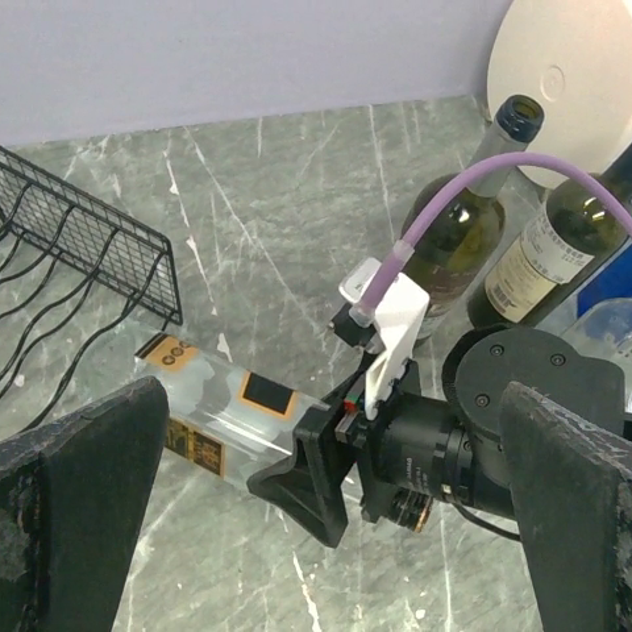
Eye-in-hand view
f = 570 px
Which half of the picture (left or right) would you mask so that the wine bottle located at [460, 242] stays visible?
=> left
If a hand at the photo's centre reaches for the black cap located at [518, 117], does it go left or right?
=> right
